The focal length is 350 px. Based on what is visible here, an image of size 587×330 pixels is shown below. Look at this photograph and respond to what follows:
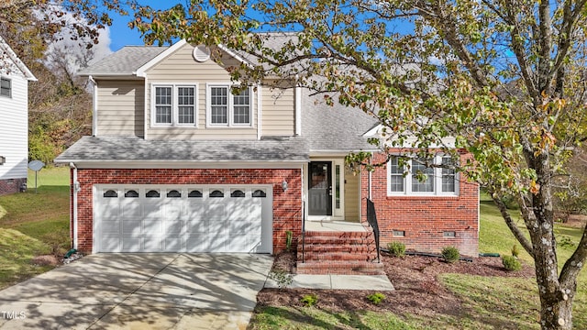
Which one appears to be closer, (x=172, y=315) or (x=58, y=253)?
(x=172, y=315)

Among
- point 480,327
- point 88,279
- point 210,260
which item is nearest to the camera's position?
point 480,327

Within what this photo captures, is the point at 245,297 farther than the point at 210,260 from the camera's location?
No

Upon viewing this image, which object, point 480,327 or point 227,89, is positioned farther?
point 227,89

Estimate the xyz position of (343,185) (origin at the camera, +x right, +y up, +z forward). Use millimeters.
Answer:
(1909, -788, 13406)

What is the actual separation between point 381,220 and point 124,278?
8236 mm

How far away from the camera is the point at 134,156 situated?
11.1m

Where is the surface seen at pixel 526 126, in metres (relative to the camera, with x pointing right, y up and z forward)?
(3.06, 0.50, 4.62)

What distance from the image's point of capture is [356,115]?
14.2m

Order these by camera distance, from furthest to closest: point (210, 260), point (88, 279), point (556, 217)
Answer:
point (556, 217)
point (210, 260)
point (88, 279)

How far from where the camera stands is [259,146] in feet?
38.8

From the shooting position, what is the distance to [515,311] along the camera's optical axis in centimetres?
766

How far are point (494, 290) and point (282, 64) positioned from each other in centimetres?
766

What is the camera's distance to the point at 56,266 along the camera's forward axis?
32.9 ft

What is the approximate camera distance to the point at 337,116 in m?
14.2

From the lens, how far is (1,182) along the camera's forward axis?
64.4 feet

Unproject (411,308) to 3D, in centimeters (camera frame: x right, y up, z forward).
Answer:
(249, -303, 742)

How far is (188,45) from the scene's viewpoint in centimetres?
1219

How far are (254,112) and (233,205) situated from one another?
3.33 m

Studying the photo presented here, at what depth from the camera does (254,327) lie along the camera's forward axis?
6.44m

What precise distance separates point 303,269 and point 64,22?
27.6 ft

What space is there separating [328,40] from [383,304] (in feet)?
18.4

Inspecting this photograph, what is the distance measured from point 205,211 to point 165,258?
1.88 meters
